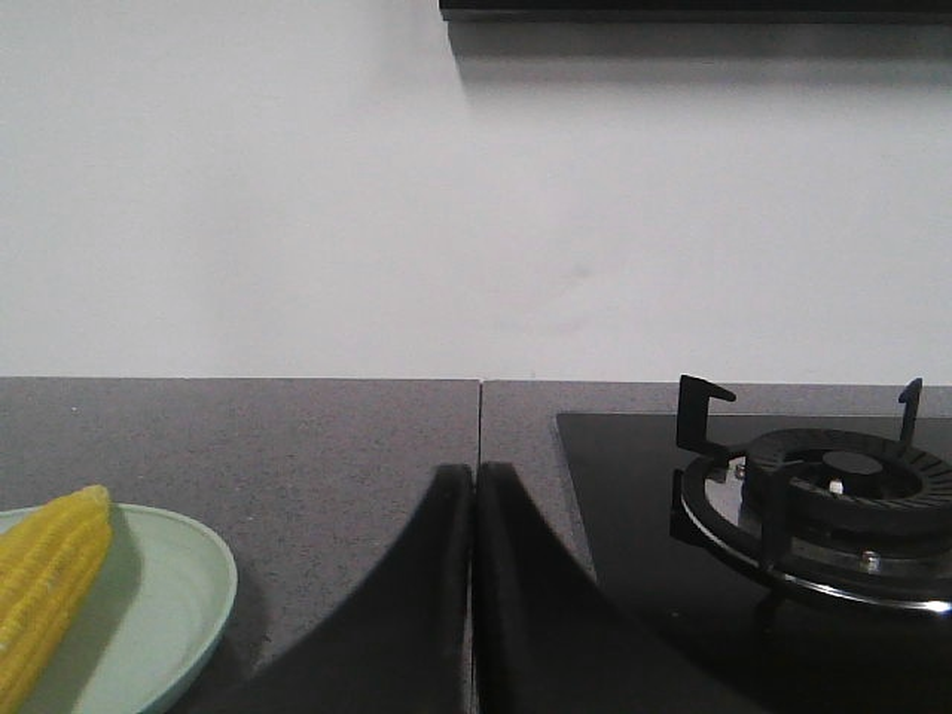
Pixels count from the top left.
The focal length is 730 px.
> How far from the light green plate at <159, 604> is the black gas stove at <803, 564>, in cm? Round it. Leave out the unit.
30
